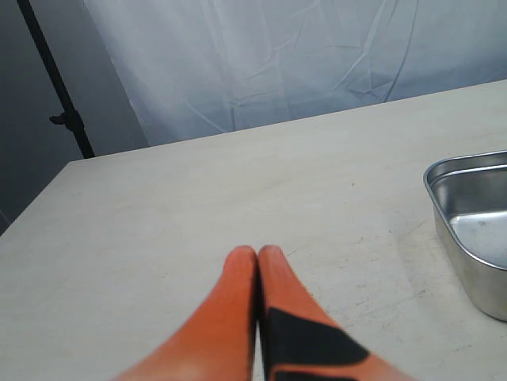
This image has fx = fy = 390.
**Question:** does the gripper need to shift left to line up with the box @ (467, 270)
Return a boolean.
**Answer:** False

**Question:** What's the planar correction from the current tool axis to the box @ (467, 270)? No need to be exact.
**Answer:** Right: 6 in, then down: 4 in.

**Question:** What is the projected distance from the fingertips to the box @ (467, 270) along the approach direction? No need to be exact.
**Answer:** Approximately 6 in.

